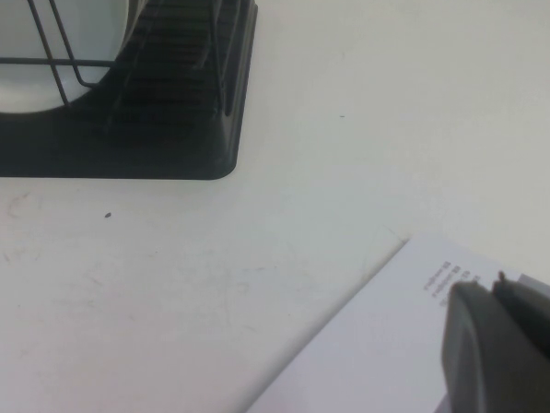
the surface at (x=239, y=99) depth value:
41.3 cm
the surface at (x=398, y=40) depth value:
51.7 cm
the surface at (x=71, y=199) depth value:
34.7 cm
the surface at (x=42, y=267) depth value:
30.3 cm
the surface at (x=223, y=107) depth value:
35.9 cm
